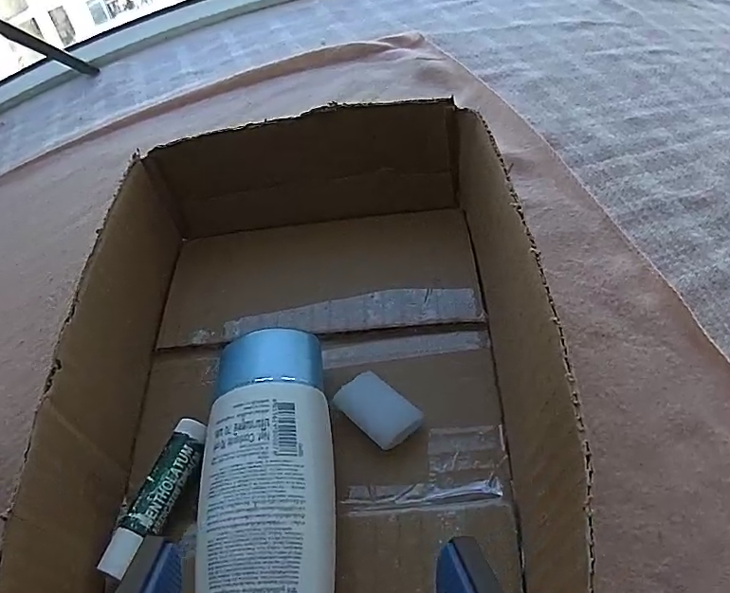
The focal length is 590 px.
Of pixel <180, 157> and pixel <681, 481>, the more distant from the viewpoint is pixel <180, 157>.
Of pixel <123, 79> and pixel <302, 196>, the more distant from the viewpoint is pixel <123, 79>.
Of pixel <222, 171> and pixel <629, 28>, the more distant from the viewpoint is pixel <629, 28>.
